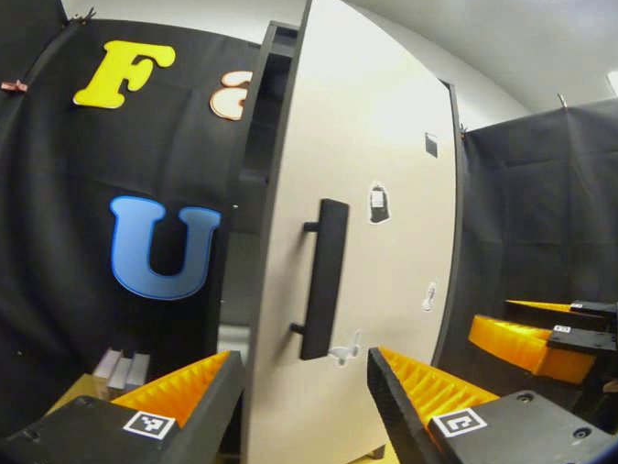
I need to know which is nearer the camera, point 137,42 or point 427,53.
=> point 137,42
I need to know which is nearer the camera, point 189,136 or point 98,209.
=> point 98,209
distance from camera to point 200,211 in millimetres? Leave out the unit.
=> 773
How much distance separates the camera from point 148,74 in millimetres? Leave out the unit.
=> 710
camera to point 139,246 distance pls
[millimetres] Leave out the unit.
=> 694
Using depth, how far is point 139,246 from point 137,42 in millimetres? Leave out the unit.
=> 803
